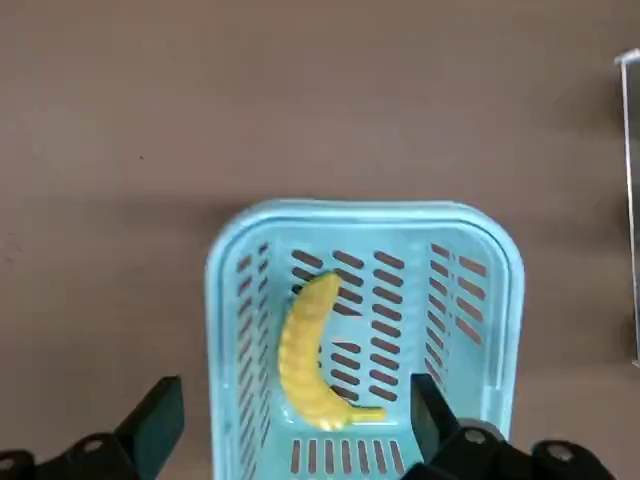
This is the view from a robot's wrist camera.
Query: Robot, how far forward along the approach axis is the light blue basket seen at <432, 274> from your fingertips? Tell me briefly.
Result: Estimated 212 mm.
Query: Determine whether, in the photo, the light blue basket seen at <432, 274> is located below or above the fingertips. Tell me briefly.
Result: In the photo, the light blue basket seen at <432, 274> is above the fingertips.
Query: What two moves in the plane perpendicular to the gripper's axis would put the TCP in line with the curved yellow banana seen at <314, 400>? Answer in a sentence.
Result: Move the gripper 1 mm right and 134 mm down.
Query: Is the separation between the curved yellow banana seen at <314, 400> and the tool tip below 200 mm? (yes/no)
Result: No
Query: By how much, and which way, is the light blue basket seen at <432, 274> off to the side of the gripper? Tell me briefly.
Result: 113 mm right or so.
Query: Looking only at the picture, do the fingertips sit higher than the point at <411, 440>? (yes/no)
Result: Yes.
